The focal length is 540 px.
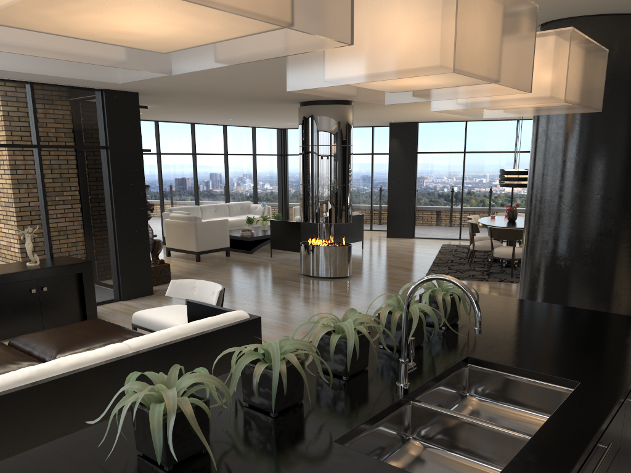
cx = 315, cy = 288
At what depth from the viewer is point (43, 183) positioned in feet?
21.1

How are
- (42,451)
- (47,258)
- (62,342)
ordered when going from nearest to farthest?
1. (42,451)
2. (62,342)
3. (47,258)

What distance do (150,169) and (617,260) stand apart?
10334 mm

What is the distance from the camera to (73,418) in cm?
292

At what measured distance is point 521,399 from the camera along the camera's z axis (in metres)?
2.08

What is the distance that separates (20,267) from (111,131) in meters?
2.15

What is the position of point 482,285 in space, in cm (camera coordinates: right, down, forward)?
(252, -5, 824)

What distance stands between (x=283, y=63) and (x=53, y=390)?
365cm

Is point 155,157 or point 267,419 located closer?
point 267,419

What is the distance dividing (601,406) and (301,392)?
3.16 ft

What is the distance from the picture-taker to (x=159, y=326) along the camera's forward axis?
499 centimetres

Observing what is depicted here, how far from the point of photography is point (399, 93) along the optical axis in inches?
78.5

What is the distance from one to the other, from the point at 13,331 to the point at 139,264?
206cm

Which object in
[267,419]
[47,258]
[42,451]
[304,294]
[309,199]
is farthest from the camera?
[309,199]

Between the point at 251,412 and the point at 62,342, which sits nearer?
the point at 251,412

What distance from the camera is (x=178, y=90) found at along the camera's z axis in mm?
6942

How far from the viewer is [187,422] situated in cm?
141

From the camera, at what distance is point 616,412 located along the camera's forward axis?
5.87ft

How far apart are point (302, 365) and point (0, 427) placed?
178cm

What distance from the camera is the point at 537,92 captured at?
203 centimetres

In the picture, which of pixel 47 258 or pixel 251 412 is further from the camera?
pixel 47 258

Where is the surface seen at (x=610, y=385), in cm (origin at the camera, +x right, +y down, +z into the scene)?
(103, 34, 190)

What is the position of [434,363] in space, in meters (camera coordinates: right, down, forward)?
(0.46, 0.29, 2.11)
